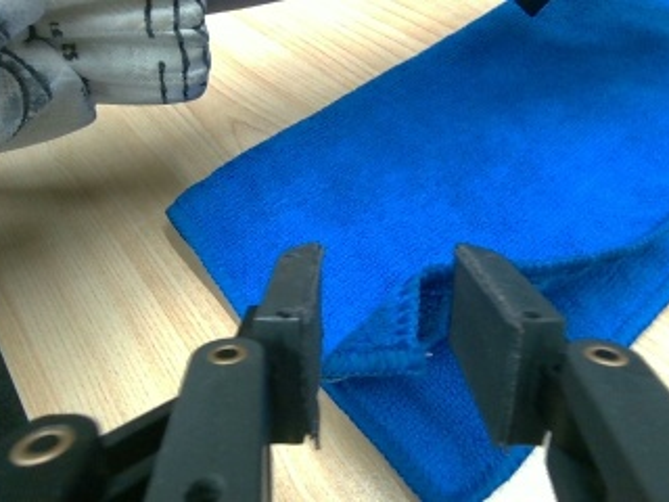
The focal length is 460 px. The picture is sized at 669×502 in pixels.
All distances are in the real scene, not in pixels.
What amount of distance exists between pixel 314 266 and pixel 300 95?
0.163 metres

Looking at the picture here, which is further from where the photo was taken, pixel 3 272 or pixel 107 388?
pixel 3 272

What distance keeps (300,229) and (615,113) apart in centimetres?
14.9

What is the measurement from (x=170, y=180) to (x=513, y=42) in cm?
18.3

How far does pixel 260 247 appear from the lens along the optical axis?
0.176 m

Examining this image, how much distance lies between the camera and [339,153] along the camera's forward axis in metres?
0.200

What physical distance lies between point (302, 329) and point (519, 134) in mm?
163

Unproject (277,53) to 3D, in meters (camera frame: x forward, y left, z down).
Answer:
(0.257, 0.032, -0.112)

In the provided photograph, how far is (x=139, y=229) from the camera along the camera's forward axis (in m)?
0.193

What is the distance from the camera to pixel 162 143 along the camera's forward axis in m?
0.223

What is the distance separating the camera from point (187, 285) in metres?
0.174

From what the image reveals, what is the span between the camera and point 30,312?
175 millimetres

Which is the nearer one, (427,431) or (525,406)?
(525,406)

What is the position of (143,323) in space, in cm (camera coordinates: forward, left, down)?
(16.7, 7.0, 2.6)

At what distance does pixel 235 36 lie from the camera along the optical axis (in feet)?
0.893

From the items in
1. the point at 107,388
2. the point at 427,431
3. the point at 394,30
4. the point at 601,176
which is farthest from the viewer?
the point at 394,30

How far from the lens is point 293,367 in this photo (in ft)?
0.240
